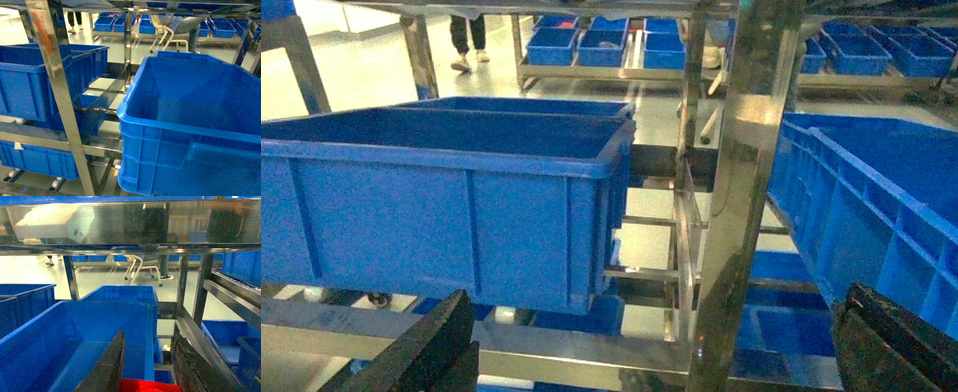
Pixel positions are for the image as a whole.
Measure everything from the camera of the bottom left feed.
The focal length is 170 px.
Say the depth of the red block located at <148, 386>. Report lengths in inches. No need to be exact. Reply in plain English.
From the lens, the red block located at <148, 386> is about 3 in away.
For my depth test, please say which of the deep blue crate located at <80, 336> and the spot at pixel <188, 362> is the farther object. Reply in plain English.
In this photo, of the deep blue crate located at <80, 336> and the spot at pixel <188, 362>, the more distant one is the deep blue crate located at <80, 336>.
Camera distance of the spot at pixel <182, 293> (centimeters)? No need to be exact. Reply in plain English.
The camera sees the spot at pixel <182, 293> at a depth of 97 cm.
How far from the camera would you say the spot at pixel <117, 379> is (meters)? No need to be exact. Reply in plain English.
In camera coordinates, the spot at pixel <117, 379> has a depth of 0.08 m.
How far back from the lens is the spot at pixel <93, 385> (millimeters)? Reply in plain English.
The depth of the spot at pixel <93, 385> is 60 mm.
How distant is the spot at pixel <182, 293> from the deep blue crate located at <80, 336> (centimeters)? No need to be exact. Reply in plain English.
The direct distance between the deep blue crate located at <80, 336> and the spot at pixel <182, 293> works out to 62 cm.
